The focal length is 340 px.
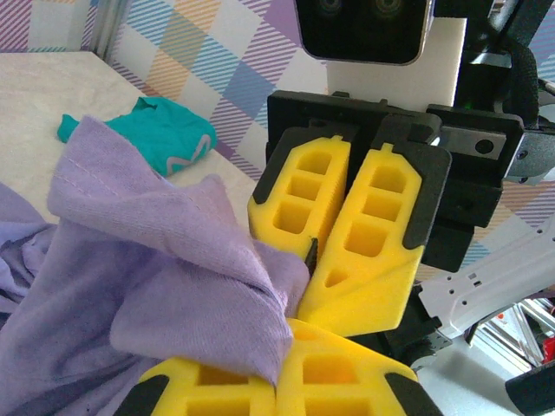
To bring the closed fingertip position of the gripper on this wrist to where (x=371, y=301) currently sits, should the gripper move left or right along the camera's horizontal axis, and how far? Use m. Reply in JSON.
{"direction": "right", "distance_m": 0.026}

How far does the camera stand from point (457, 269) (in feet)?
0.489

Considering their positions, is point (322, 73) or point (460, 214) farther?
point (322, 73)

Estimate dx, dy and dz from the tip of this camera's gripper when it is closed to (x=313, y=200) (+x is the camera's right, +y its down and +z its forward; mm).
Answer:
(13, -38, 21)

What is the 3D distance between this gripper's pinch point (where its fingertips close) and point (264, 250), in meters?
0.024

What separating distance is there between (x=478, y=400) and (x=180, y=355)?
72.6 cm

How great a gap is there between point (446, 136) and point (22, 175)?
0.476 metres

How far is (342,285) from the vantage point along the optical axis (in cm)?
9.1

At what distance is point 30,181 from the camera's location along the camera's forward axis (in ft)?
1.379

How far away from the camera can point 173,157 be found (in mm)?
553

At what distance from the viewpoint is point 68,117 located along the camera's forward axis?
0.498 metres

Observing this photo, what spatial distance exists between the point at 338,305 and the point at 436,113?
0.089 metres

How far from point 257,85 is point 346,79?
601 millimetres

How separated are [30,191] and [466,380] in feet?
2.508

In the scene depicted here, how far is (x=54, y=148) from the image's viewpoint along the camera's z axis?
477mm

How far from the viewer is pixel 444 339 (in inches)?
16.15

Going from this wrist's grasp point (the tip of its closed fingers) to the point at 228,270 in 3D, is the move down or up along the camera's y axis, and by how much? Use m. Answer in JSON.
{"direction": "up", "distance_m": 0.022}

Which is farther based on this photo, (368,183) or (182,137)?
(182,137)

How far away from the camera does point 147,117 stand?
59.7 cm

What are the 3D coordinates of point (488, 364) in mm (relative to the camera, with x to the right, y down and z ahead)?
(450, 324, 702)

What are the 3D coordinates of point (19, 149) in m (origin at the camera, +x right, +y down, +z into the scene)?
(-0.334, -0.079, 0.444)

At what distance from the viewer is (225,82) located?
2.374 ft

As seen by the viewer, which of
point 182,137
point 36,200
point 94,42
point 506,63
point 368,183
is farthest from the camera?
point 94,42

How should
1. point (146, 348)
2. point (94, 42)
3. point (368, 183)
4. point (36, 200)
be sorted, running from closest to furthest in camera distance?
point (146, 348), point (368, 183), point (36, 200), point (94, 42)

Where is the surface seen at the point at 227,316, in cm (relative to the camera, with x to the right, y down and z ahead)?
(-0.9, 2.2, 6.9)

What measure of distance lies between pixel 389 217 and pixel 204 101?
0.721 m

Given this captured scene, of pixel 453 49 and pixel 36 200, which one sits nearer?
pixel 453 49
